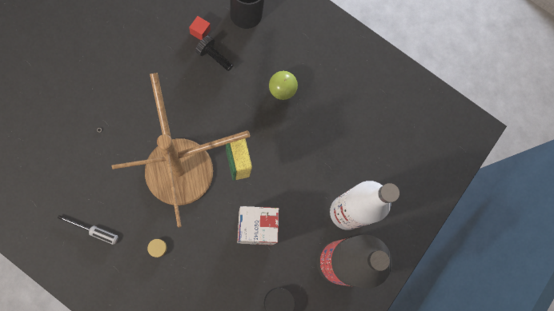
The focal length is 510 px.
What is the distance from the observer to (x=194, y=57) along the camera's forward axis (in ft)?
3.80

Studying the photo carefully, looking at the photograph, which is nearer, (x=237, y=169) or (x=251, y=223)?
(x=237, y=169)

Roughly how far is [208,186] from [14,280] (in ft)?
3.92

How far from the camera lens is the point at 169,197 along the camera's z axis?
1.07 m

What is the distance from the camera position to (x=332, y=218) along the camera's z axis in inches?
43.26

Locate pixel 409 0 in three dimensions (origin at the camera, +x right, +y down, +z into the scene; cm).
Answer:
(58.9, -69.0, 227.1)

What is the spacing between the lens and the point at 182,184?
1.08 m

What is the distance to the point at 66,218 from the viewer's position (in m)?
1.04

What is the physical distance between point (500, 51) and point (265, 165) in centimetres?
159.6

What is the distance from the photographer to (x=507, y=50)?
226.3 centimetres

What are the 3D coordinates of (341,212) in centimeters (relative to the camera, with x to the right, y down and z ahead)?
(12.6, 11.1, 100.8)

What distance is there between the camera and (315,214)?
110.8 centimetres

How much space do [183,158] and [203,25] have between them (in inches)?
12.04

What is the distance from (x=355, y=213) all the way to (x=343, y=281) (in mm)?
122

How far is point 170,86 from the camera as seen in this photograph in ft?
3.73

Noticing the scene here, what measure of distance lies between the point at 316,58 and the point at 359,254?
0.53 metres

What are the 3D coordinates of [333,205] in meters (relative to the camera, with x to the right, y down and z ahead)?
(0.119, 0.106, 1.084)

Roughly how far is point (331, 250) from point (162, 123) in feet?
1.27

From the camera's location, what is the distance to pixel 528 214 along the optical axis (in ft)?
3.31
